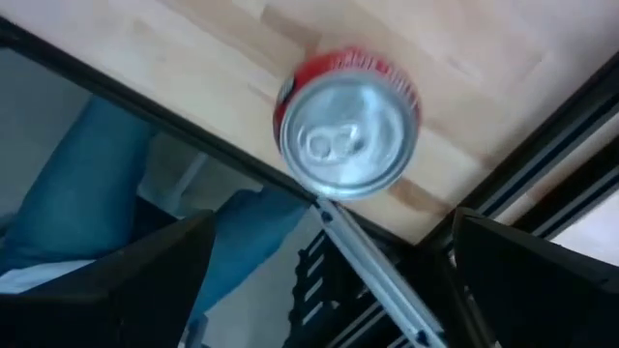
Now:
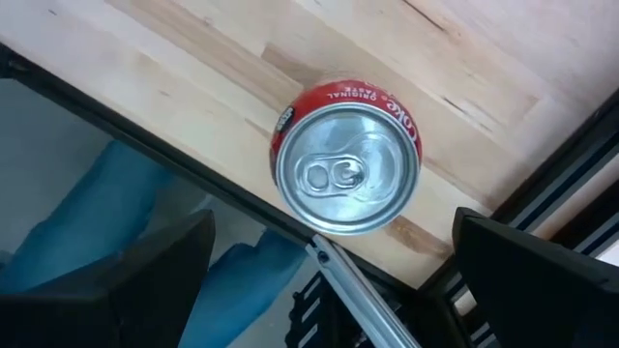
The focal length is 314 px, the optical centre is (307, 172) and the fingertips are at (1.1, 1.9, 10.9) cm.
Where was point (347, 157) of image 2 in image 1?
[347, 126]
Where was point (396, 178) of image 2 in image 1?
[394, 144]
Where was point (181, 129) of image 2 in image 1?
[180, 94]
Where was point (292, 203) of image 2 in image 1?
[296, 170]
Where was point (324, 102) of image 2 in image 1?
[326, 73]
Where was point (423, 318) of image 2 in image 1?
[421, 272]
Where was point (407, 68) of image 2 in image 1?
[410, 29]
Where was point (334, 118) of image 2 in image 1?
[335, 89]
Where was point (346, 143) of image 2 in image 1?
[347, 113]
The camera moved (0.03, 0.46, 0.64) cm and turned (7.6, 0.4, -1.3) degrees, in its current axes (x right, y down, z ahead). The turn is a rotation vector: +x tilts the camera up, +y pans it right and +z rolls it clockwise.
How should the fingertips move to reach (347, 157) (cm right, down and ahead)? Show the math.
In image 1: (347, 126)
Lens distortion: small
Without the rotation = (347, 126) rotated by (-7.6, -0.4, 1.3) degrees = (345, 169)
Parallax in y = 169 - 157 = 12 px
Pixels from centre = 169 - 172 = -3 px
Depth = (focal length * move down - pixels from centre * move ahead) / parallax = (314 * 0.46 - (-3) * 0.64) / 12 = (144.44 - (-1.92)) / 12 = 146.36 / 12 = 12.2 cm
Right of the camera = (x - centre x) * depth / focal length = (347 - 307) * 12.2 / 314 = 1.6 cm
Down from the camera = (y - centre y) * depth / focal length = (157 - 172) * 12.2 / 314 = -0.6 cm
From the fingertips = (right, down, depth) - fingertips = (1.6, -0.6, 12.2) - (1.1, 1.9, 10.9) = (0.5, -2.5, 1.3) cm
Is that point where the fingertips would close? no
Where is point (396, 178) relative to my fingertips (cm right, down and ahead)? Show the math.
In image 1: (394, 144)
Lens distortion: small
Without the rotation = (394, 144) rotated by (-7.6, -0.4, 1.3) degrees = (392, 188)
Parallax in y = 188 - 178 = 10 px
Pixels from centre = 188 - 172 = 16 px
Depth = (focal length * move down - pixels from centre * move ahead) / parallax = (314 * 0.46 - 16 * 0.64) / 10 = (144.44 - 10.24) / 10 = 134.2 / 10 = 13.4 cm
Right of the camera = (x - centre x) * depth / focal length = (396 - 307) * 13.4 / 314 = 3.8 cm
Down from the camera = (y - centre y) * depth / focal length = (178 - 172) * 13.4 / 314 = 0.3 cm
From the fingertips = (right, down, depth) - fingertips = (3.8, 0.3, 13.4) - (1.1, 1.9, 10.9) = (2.7, -1.6, 2.5) cm
Is that point where the fingertips would close? no
